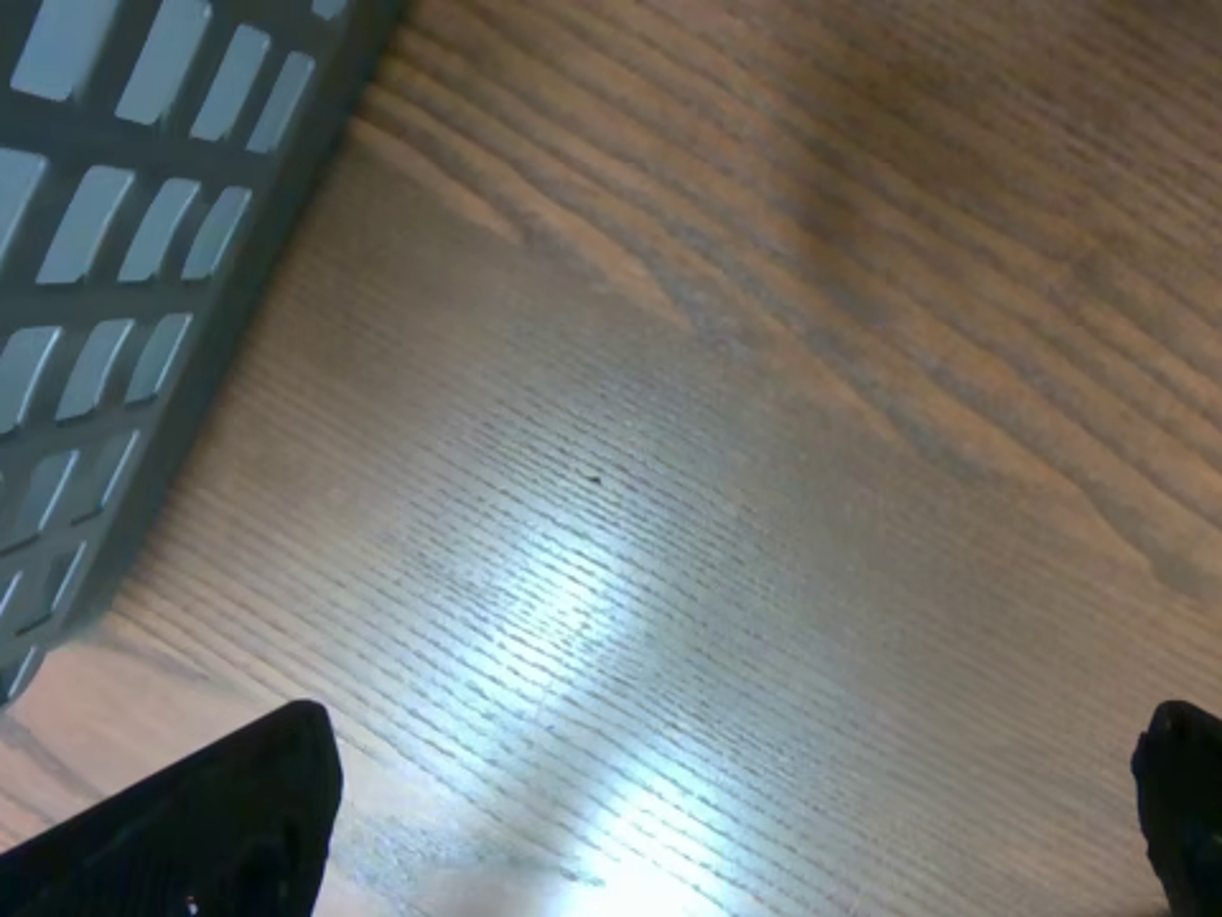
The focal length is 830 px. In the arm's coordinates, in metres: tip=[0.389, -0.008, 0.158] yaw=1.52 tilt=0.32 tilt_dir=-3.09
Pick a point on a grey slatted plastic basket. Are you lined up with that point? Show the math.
Grey slatted plastic basket: at (126, 123)
Spot straight below the gripper: (745, 495)
Offset right in the picture ≈ -0.115 m
Offset up in the picture ≈ 0.087 m
Picture right, in the arm's axes = (cos(yaw), sin(yaw)) = (cos(1.52), sin(1.52)) = (0.051, 0.999)
Picture up, in the arm's axes = (-sin(yaw), cos(yaw)) = (-0.999, 0.051)
Move = offset right × picture right + offset up × picture up = -0.115 × (0.051, 0.999) + 0.087 × (-0.999, 0.051) = (-0.093, -0.110) m
Target = tip + move = (0.389, -0.008) + (-0.093, -0.110) = (0.296, -0.118) m
Length of the move = √((-0.093)² + (-0.110)²) = 0.144 m
Lined up (within 0.02 m)? 0.144 ≥ 0.02, so no
